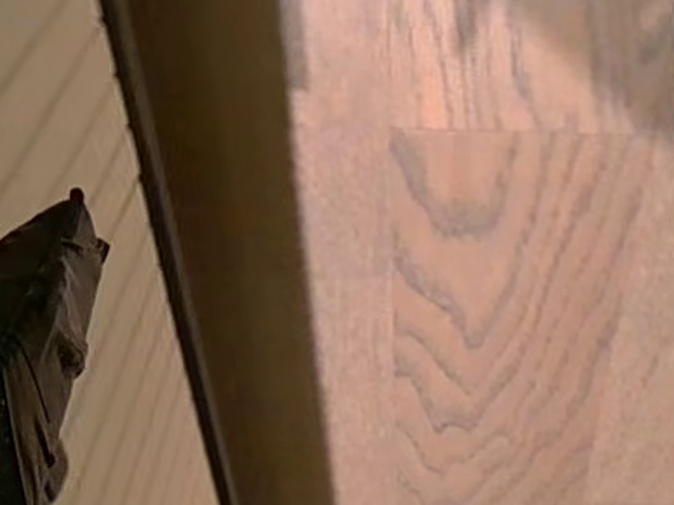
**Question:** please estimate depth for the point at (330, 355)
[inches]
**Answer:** About 23.3 in

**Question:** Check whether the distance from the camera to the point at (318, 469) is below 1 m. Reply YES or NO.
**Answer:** YES

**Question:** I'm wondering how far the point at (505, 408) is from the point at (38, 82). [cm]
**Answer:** About 39.1 cm

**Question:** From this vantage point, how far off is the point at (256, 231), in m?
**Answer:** About 0.536 m

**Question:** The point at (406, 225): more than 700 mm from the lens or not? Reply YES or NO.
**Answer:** NO

